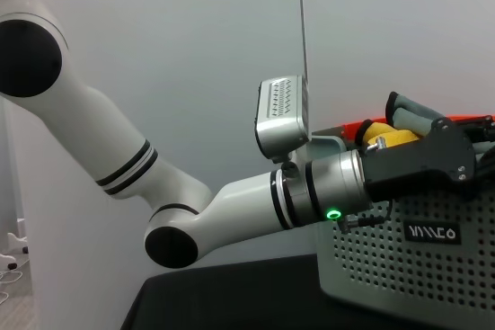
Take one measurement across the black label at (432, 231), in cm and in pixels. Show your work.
True size ≈ 5.4 cm
Edges: (405, 230), (460, 234)
Size in the image = √((460 − 405)² + (234 − 230)²) = 55 px
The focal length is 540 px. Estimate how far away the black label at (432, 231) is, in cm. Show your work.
Depth = focal length × true size ÷ size in the image = 540 × 5.4 ÷ 55 = 53.0 cm
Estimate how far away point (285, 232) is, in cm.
77.8
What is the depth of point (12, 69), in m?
0.415
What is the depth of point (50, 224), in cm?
73.1
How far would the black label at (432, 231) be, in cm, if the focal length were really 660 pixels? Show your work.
Depth = focal length × true size ÷ size in the image = 660 × 5.4 ÷ 55 = 64.8 cm
